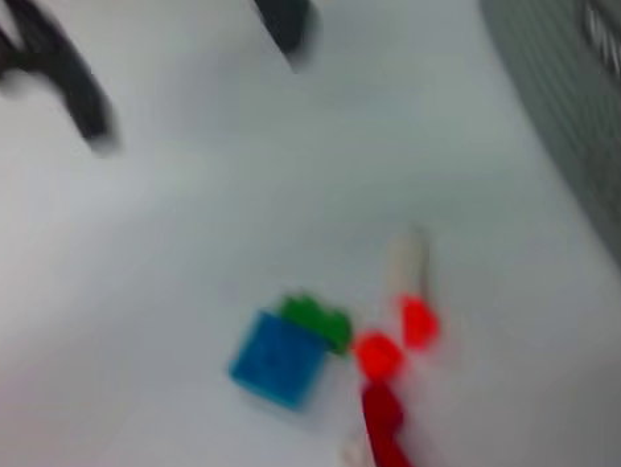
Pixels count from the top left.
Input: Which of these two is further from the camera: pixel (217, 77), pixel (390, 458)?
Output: pixel (217, 77)
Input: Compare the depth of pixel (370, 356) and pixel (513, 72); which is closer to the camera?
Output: pixel (370, 356)
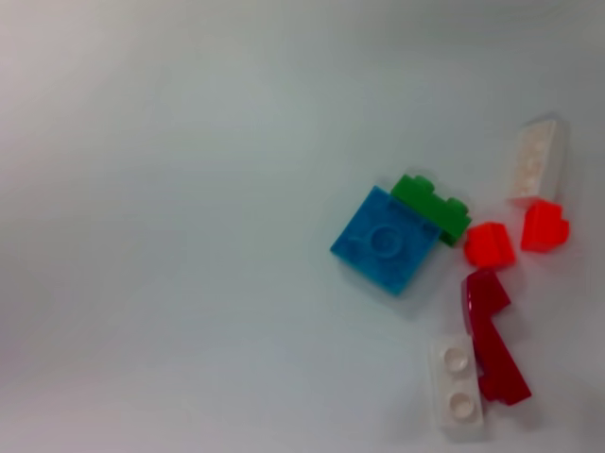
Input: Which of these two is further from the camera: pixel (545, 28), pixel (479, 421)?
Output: pixel (545, 28)
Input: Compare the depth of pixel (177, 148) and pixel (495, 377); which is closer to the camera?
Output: pixel (495, 377)
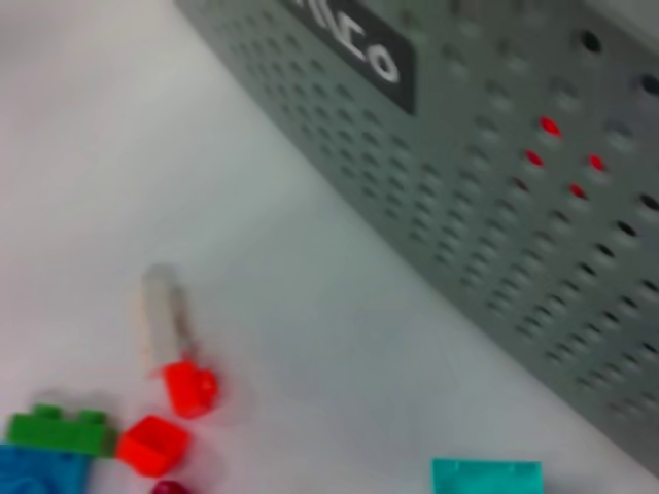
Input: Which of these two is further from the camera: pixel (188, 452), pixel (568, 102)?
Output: pixel (188, 452)
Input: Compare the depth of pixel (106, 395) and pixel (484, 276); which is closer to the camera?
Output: pixel (484, 276)
